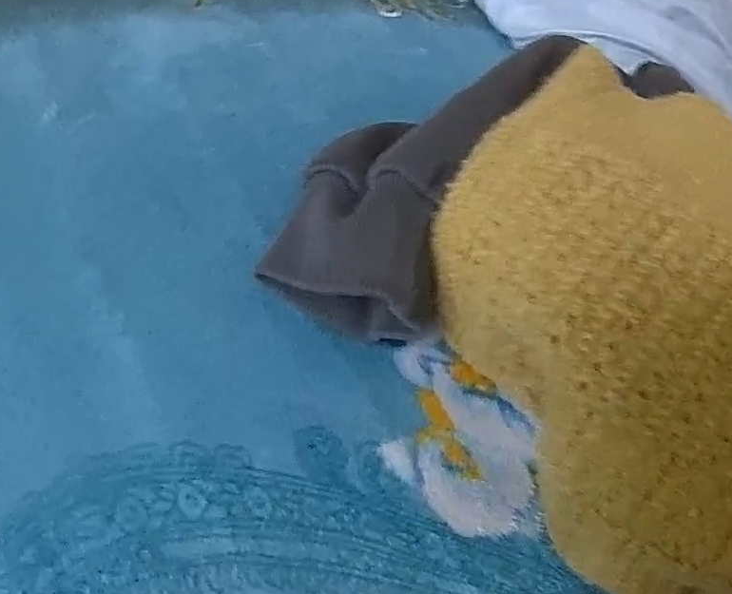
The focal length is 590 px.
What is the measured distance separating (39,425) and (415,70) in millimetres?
349

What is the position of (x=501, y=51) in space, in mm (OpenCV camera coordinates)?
(114, -234, 504)

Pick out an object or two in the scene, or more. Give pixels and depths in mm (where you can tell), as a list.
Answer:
- mustard-yellow knitted garment (680, 364)
- dark grey garment (356, 231): 252 mm

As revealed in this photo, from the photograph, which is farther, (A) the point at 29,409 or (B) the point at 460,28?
(B) the point at 460,28

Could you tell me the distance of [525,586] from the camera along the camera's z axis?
22.0 cm

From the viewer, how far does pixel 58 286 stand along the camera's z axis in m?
0.217

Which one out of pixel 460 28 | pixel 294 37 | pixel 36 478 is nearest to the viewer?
pixel 36 478

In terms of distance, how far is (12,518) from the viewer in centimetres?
16.4

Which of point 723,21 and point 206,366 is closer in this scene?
point 206,366

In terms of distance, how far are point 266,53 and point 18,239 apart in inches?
7.97

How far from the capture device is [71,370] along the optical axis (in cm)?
20.2

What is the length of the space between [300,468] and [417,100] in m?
0.277

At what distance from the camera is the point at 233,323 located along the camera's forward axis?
24.2 cm

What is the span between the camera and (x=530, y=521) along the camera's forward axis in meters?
0.240

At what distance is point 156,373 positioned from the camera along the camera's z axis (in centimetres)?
21.6

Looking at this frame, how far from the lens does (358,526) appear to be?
0.688ft

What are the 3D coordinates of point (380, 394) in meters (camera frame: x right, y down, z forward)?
(0.006, 0.042, 0.250)

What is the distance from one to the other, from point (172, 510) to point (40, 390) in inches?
2.68
